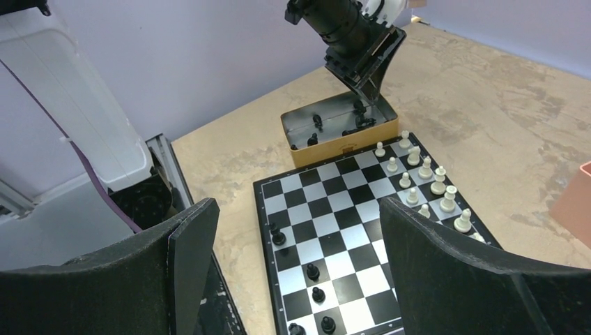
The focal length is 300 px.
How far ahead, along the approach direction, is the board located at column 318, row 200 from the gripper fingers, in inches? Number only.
6.7
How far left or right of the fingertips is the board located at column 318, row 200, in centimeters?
right: 2.8
